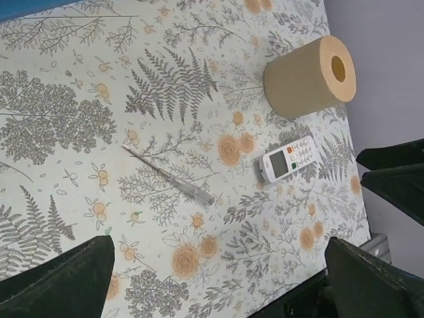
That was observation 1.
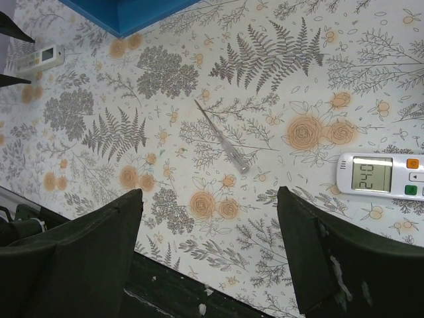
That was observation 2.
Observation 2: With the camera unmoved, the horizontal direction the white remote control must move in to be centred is left.
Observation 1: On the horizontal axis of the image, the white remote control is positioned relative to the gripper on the right.
